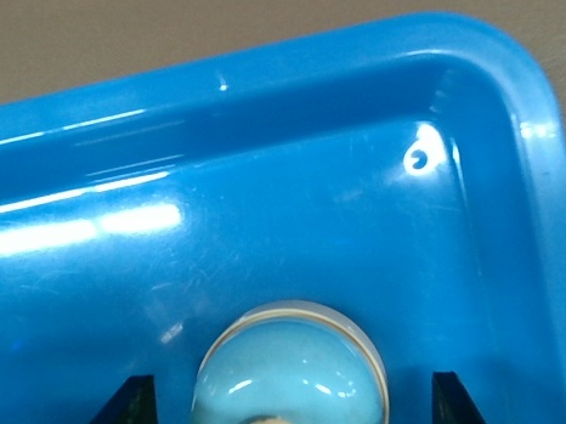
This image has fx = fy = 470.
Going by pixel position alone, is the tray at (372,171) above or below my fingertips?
above
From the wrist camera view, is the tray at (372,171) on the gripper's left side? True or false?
false
